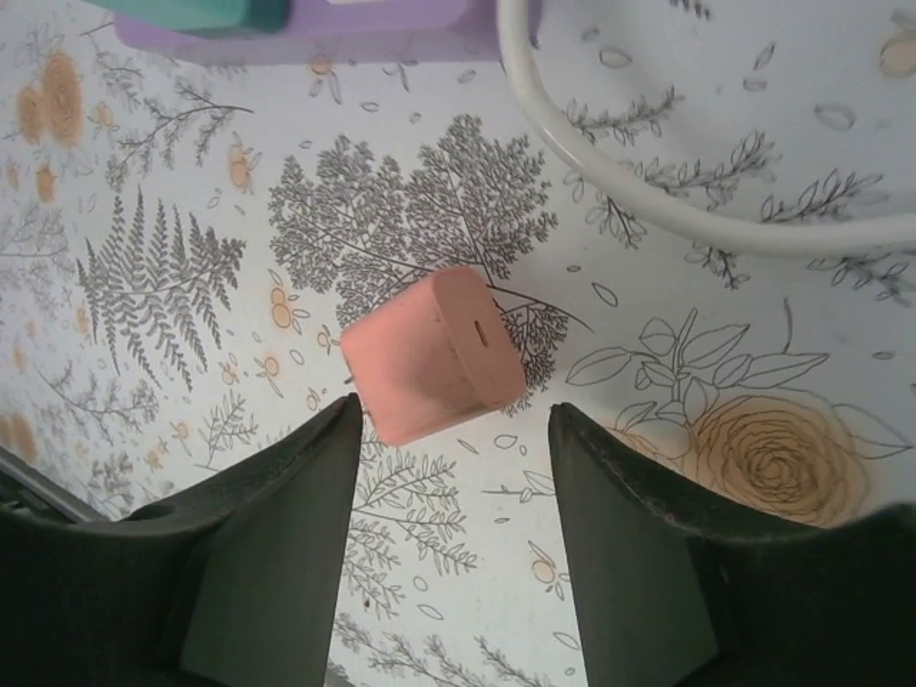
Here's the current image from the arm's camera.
Since the pink plug located at <434, 364> won't move, the teal plug located at <262, 20> must go to the right in the image to meet it.
the on-screen vertical direction for getting the pink plug located at <434, 364> to the teal plug located at <262, 20> is up
